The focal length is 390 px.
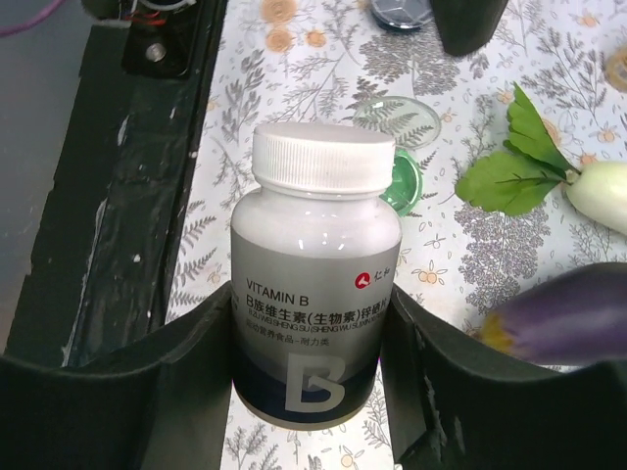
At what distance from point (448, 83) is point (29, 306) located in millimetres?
449

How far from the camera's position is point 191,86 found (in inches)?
15.40

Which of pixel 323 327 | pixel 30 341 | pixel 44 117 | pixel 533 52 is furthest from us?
pixel 533 52

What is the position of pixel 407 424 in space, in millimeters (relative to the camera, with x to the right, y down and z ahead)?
(25, 49, 102)

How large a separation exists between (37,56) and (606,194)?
0.560 m

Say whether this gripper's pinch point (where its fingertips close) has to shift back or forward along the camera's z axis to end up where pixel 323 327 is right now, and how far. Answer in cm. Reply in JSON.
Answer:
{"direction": "back", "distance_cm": 4.7}

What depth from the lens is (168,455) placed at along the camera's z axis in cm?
7.4

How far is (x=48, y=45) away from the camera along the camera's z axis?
0.398 m

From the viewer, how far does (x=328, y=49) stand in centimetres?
40.1

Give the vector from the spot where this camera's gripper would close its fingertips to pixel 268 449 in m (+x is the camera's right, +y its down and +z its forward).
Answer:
(-0.035, 0.152, 0.161)

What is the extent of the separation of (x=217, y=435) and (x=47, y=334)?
302 millimetres

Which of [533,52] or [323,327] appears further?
[533,52]

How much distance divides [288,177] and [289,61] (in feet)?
1.139

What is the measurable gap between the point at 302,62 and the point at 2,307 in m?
0.363

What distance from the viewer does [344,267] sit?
97 millimetres

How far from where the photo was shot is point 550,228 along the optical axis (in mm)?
358

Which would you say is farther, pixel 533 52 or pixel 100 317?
pixel 533 52

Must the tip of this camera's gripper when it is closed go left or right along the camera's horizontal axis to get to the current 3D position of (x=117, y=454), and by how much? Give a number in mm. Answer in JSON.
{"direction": "left", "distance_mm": 29}

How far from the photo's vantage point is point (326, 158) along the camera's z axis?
0.298 feet

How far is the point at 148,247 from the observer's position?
351 millimetres

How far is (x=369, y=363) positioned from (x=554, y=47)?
44.7cm

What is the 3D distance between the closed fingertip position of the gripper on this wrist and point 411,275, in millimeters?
216

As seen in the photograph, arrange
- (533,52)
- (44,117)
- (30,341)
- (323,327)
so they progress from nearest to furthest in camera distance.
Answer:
(323,327), (30,341), (44,117), (533,52)

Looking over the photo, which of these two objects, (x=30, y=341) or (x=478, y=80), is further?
(x=478, y=80)

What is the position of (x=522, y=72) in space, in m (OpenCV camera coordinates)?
(0.218, -0.174, 0.398)

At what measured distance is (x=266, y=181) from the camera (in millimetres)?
99

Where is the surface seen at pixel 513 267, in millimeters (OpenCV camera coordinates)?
(182, 26, 349)
